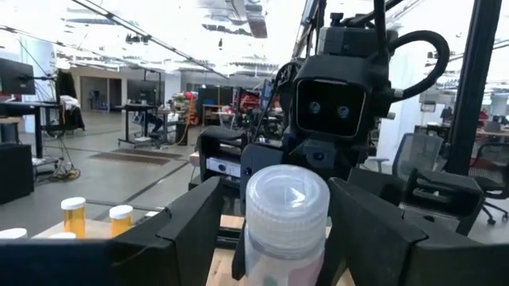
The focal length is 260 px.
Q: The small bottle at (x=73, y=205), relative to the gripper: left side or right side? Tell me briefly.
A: I'm going with left.
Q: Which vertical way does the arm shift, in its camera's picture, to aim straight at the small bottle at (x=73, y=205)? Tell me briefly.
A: I'd say down.
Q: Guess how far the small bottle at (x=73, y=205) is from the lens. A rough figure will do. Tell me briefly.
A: It's about 0.33 meters away.
